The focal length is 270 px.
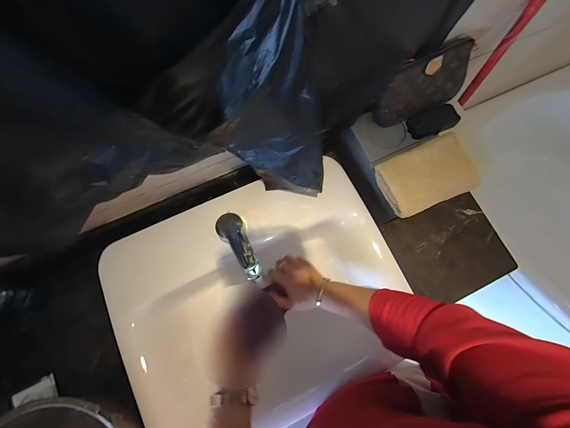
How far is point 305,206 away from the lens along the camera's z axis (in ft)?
2.029

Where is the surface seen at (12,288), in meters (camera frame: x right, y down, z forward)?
(-0.509, 0.140, 0.505)

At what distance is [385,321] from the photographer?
0.389 meters

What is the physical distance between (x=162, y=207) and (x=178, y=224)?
0.162 feet

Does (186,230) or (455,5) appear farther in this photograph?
(186,230)

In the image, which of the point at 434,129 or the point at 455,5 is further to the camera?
the point at 434,129

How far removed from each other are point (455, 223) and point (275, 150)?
53.6 cm

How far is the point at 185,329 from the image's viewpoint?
55.6 centimetres

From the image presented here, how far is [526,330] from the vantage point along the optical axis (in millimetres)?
1007

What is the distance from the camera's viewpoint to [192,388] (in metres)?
0.514

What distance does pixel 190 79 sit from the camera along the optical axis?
0.961ft

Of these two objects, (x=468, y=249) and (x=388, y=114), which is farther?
(x=468, y=249)

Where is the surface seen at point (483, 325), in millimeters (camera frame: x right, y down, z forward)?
(218, 123, 297)

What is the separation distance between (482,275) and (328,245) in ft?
1.326

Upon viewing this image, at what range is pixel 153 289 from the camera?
1.815 feet

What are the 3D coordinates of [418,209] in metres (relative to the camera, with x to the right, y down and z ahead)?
(0.254, -0.008, 0.515)

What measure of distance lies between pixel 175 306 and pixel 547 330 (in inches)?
49.23

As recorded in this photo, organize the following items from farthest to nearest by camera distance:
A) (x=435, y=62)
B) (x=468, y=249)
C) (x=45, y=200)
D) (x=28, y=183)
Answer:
(x=468, y=249) > (x=435, y=62) > (x=45, y=200) > (x=28, y=183)

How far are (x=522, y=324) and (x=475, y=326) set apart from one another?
101.9cm

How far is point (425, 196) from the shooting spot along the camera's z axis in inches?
20.59

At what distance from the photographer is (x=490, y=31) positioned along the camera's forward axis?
60.0 centimetres

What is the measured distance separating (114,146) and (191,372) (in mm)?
442

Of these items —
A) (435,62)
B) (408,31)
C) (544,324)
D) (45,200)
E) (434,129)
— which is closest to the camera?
(45,200)
